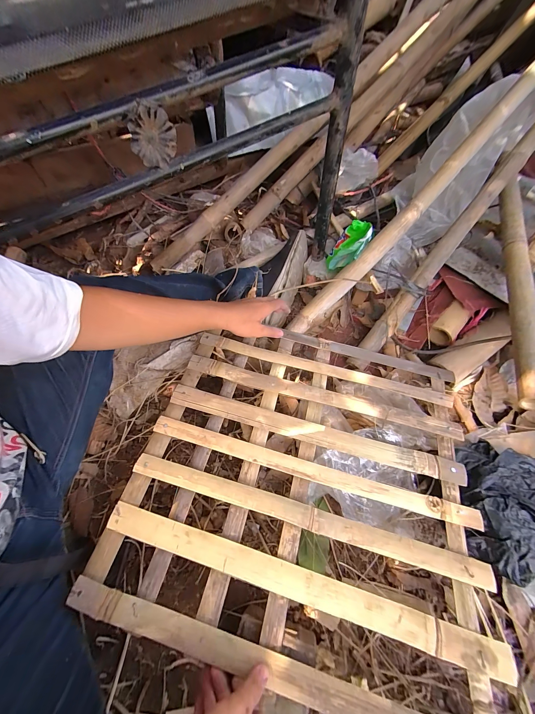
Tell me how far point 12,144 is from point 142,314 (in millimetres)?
206

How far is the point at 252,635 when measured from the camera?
12.57 inches

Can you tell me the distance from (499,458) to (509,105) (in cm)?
78.6

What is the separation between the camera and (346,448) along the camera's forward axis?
441mm

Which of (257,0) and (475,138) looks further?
(475,138)

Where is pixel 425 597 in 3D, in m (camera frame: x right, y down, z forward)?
(0.239, 0.363, 0.396)

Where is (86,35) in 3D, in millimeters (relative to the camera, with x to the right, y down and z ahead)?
(-175, -311, 254)

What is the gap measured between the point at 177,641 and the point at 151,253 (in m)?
0.857

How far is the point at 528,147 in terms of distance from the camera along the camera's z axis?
24.74 inches

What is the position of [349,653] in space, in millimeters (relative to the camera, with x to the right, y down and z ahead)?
(110, 394, 349)

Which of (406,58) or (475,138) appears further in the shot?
(406,58)

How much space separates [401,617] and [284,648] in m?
0.148

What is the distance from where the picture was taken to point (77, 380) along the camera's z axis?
0.451m

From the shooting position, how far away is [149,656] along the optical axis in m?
0.360

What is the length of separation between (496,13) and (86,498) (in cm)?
302.6

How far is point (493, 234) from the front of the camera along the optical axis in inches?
29.69

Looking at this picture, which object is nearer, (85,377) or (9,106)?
(9,106)

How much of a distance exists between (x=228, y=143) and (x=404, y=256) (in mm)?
514

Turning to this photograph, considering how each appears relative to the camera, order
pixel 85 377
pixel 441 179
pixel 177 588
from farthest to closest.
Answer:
1. pixel 441 179
2. pixel 85 377
3. pixel 177 588

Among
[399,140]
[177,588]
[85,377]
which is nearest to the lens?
[177,588]

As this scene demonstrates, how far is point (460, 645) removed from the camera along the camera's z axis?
0.313 m

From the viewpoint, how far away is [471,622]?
1.077 feet

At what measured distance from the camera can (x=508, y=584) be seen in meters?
0.405
